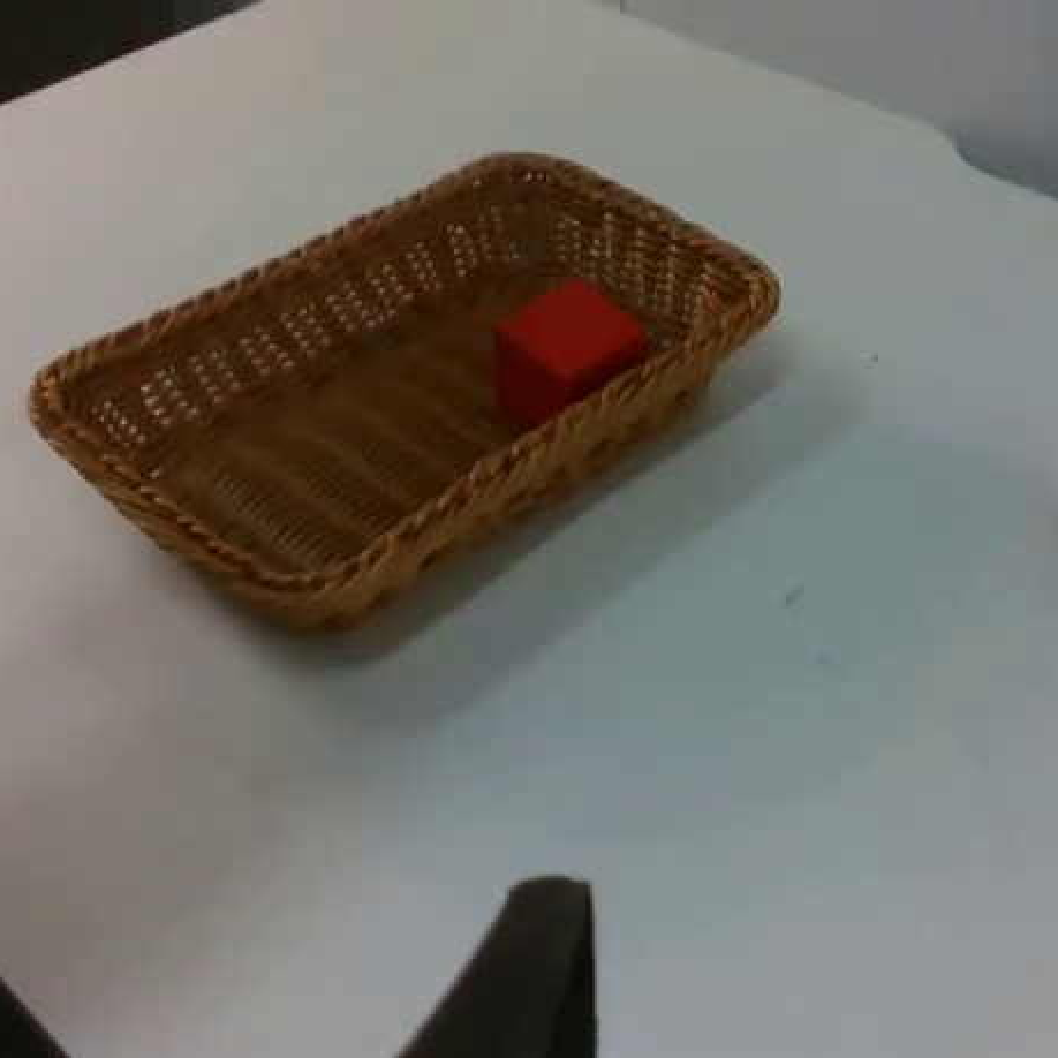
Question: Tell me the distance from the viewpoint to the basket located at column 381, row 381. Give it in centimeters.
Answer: 67.4 cm

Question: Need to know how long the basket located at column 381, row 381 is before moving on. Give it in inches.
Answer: 11.8 in

